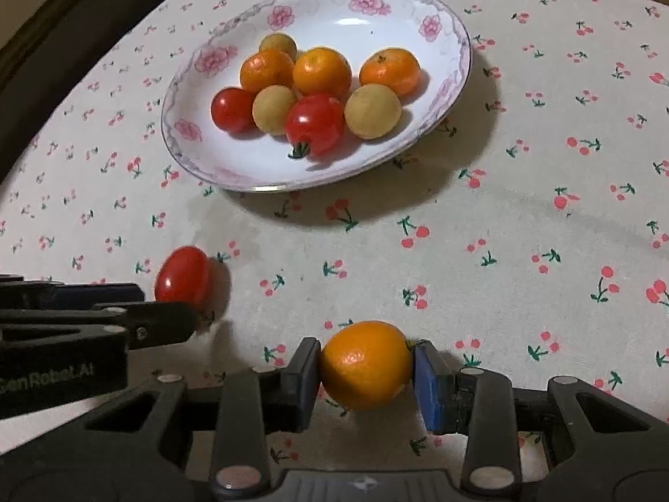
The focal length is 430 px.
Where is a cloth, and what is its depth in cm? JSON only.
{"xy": [599, 216], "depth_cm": 18.7}
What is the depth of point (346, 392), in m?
0.131
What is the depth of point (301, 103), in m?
0.211
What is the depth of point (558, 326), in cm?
17.1
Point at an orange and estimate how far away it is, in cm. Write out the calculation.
Pixel: (365, 366)
Opposite edges: (348, 326), (382, 404)
Apparent size = sqrt((382 - 348)**2 + (404 - 326)**2) = 85 px
True size ~ 2.8 cm
Distance from the camera = focal length * true size / apparent size = 430 * 2.8 / 85 = 14.2 cm
